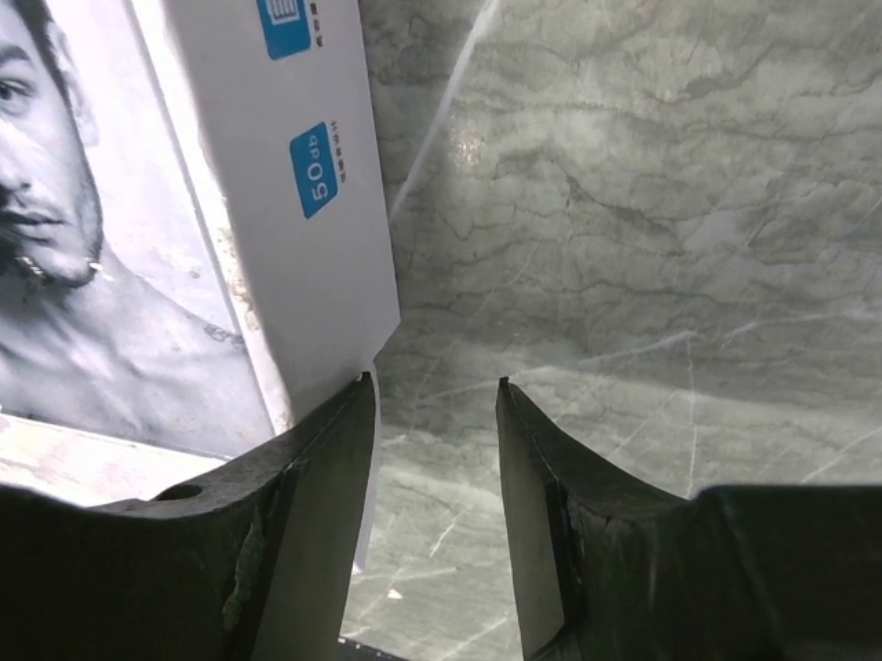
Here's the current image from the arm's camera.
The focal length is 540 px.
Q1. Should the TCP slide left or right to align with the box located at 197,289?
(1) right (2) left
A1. 2

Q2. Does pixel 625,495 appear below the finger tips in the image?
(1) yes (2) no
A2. 1

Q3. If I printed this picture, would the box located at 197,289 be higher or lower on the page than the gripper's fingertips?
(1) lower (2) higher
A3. 2

